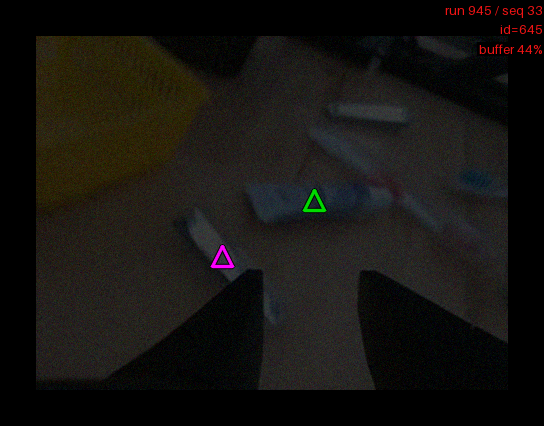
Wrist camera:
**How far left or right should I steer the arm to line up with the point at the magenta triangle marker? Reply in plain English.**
3.7 cm to the left, more or less.

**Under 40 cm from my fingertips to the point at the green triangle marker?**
yep

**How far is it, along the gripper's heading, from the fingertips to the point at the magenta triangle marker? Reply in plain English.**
The point at the magenta triangle marker: 12.7 cm.

